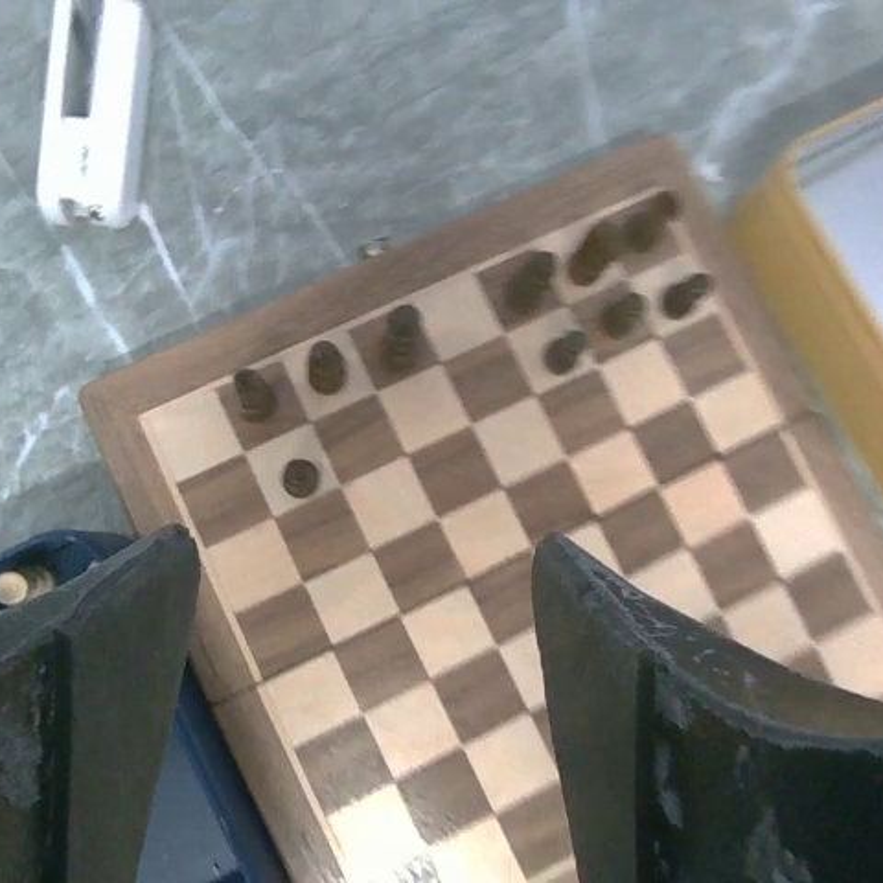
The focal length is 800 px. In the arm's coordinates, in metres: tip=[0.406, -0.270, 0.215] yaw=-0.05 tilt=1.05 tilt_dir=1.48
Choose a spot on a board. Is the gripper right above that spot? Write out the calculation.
Board: at (659, 451)
Spot straight below the gripper: (356, 557)
Gap right in the image ≈ 0.130 m
Gap up in the image ≈ 0.046 m
Image right, in the arm's axes = (cos(yaw), sin(yaw)) = (cos(-0.05), sin(-0.05)) = (0.999, -0.050)
Image up, in the arm's axes = (-sin(yaw), cos(yaw)) = (0.050, 0.999)
Move = gap right × image right + gap up × image up = 0.130 × (0.999, -0.050) + 0.046 × (0.050, 0.999) = (0.132, 0.039) m
Target = tip + move = (0.406, -0.270) + (0.132, 0.039) = (0.538, -0.231) m
Length of the move = √(0.132² + 0.039²) = 0.138 m
Lined up (within 0.02 m)? 0.138 ≥ 0.02, so no
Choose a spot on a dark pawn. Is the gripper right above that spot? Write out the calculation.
Dark pawn: at (252, 390)
Spot straight below the gripper: (356, 557)
Gap right in the image ≈ -0.040 m
Gap up in the image ≈ 0.061 m
Image right, in the arm's axes = (cos(yaw), sin(yaw)) = (cos(-0.05), sin(-0.05)) = (0.999, -0.050)
Image up, in the arm's axes = (-sin(yaw), cos(yaw)) = (0.050, 0.999)
Move = gap right × image right + gap up × image up = -0.040 × (0.999, -0.050) + 0.061 × (0.050, 0.999) = (-0.037, 0.063) m
Target = tip + move = (0.406, -0.270) + (-0.037, 0.063) = (0.369, -0.207) m
Length of the move = √((-0.037)² + 0.063²) = 0.073 m
Lined up (within 0.02 m)? 0.073 ≥ 0.02, so no
